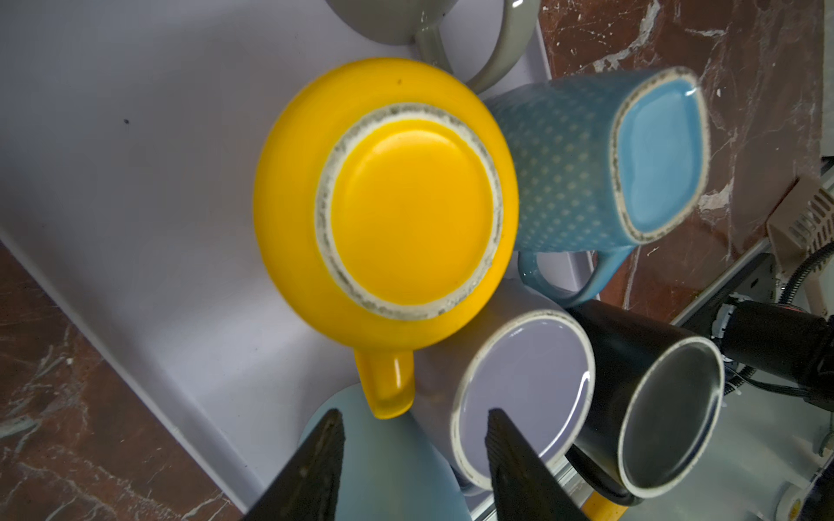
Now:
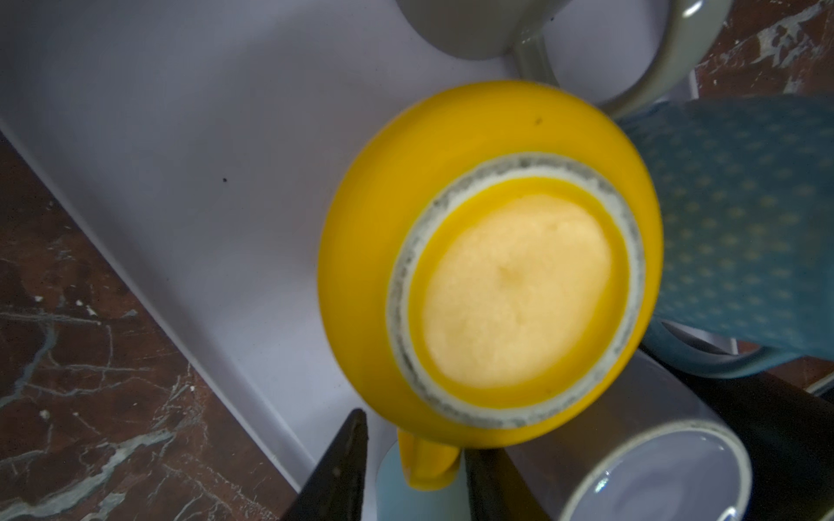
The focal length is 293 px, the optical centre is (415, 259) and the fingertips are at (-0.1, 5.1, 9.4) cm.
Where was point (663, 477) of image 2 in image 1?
[530, 358]
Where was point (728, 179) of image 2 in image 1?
[547, 137]
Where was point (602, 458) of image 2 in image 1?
[484, 343]
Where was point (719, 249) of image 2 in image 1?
[553, 187]
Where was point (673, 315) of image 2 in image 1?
[546, 245]
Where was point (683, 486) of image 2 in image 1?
[545, 364]
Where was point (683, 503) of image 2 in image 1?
[547, 377]
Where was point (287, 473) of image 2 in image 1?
[197, 455]
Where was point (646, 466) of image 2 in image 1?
[518, 350]
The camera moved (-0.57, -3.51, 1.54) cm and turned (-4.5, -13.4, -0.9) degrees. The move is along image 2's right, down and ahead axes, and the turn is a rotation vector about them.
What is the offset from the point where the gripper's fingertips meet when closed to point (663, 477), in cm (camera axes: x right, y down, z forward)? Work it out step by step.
Same point in image 1: (530, 358)
Lens distortion: small
Corrected for the turn = (530, 358) rotated by (4.5, 13.4, 0.9) degrees = (613, 347)
Parallax in y = 347 - 477 = -130 px
Pixels from centre = 347 - 259 = 88 px
Depth = (focal length * move down - pixels from centre * move ahead) / parallax = (293 * (-3.51) - 88 * 1.54) / (-130) = (-1028.43 - 135.52) / (-130) = -1163.95 / (-130) = 9.0 cm
Right of the camera ≈ 7.7 cm
Down from the camera ≈ 6.3 cm
From the fingertips = (right, down, depth) - fingertips = (7.7, 6.3, 9.0) - (-0.1, 5.1, 9.4) = (7.8, 1.2, -0.4) cm
Would the fingertips close on that exact spot? no
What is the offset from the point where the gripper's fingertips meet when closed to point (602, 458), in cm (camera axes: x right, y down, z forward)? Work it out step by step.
Same point in image 1: (484, 343)
Lens distortion: small
Corrected for the turn = (484, 343) rotated by (4.5, 13.4, 0.9) degrees = (558, 326)
Parallax in y = 326 - 458 = -132 px
Pixels from centre = 326 - 259 = 67 px
Depth = (focal length * move down - pixels from centre * move ahead) / parallax = (293 * (-3.51) - 67 * 1.54) / (-132) = (-1028.43 - 103.18) / (-132) = -1131.61 / (-132) = 8.6 cm
Right of the camera ≈ 5.5 cm
Down from the camera ≈ 5.5 cm
From the fingertips = (right, down, depth) - fingertips = (5.5, 5.5, 8.6) - (-0.1, 5.1, 9.4) = (5.6, 0.4, -0.8) cm
Would the fingertips close on that exact spot? no
